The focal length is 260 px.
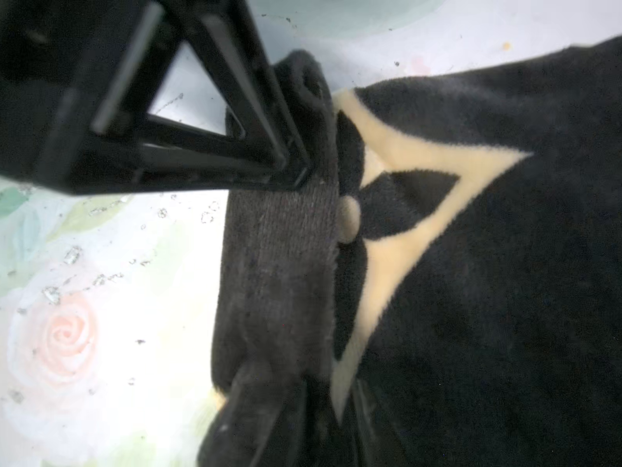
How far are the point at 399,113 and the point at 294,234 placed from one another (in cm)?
7.7

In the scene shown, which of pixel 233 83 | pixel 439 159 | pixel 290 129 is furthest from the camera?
pixel 439 159

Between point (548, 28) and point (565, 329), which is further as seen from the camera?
point (548, 28)

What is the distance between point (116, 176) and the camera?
0.07 m

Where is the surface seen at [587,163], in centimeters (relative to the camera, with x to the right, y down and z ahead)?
(11.8, -2.8, 10.7)

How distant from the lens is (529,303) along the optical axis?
0.338 ft

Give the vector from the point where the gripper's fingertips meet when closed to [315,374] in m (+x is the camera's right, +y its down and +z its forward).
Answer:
(-0.002, -0.001, 0.008)

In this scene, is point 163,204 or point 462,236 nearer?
point 462,236

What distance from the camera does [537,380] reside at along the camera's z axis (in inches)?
3.86

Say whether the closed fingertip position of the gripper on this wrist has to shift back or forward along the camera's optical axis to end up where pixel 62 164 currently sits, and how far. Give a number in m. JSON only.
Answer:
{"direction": "back", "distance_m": 0.038}

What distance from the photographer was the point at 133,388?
0.15m

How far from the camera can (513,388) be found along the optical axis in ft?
0.33

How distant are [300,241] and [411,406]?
0.264 feet

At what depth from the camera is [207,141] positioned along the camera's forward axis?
88 millimetres

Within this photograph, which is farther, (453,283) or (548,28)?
(548,28)

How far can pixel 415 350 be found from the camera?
0.11 meters

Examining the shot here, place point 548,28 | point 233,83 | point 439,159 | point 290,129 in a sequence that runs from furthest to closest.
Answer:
1. point 548,28
2. point 439,159
3. point 290,129
4. point 233,83

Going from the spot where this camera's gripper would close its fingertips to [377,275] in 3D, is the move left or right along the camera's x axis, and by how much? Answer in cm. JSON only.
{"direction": "right", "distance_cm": 2.8}

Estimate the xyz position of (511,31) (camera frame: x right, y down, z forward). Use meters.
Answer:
(0.138, -0.129, 0.177)

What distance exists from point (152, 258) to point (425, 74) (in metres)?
0.21

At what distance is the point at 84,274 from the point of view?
174 millimetres

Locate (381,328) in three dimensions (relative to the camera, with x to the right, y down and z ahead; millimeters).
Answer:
(32, 40, 118)

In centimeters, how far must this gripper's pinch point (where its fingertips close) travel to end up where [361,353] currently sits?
3.1

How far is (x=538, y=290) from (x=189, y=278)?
17.8cm

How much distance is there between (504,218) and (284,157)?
0.10 metres

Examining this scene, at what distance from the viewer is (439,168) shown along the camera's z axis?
0.397 feet

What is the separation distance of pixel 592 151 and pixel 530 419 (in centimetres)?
10.7
